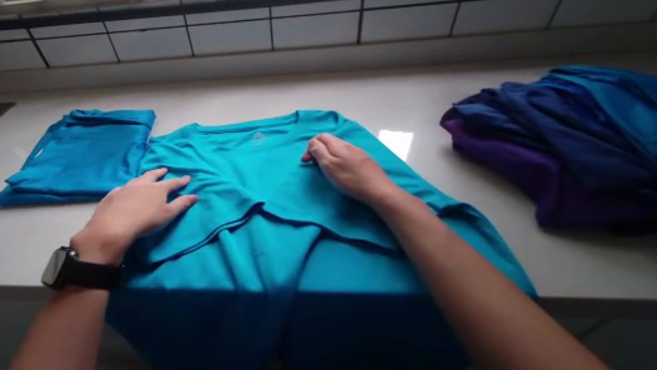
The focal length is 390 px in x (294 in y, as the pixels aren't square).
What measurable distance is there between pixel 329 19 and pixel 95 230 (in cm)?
57.6

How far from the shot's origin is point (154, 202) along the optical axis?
366mm

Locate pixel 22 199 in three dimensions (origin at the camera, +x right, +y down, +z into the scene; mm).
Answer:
(-366, 32, 410)

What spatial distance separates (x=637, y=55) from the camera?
0.840 meters

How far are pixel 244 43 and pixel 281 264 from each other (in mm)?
520

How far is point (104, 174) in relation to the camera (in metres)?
0.458

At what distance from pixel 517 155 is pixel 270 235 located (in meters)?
0.283

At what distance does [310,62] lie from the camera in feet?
2.435

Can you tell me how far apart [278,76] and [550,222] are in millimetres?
560

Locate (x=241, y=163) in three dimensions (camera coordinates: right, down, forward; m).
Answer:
(-0.111, -0.034, 0.502)

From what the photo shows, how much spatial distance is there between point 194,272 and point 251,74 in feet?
1.836

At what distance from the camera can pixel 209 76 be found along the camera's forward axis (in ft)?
2.449

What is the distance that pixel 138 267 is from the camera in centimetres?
36.6

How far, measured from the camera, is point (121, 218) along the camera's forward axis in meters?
0.329

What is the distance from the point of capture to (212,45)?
651 mm

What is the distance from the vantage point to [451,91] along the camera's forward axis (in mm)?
873

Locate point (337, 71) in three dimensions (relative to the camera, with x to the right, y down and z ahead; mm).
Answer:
(20, -306, 806)
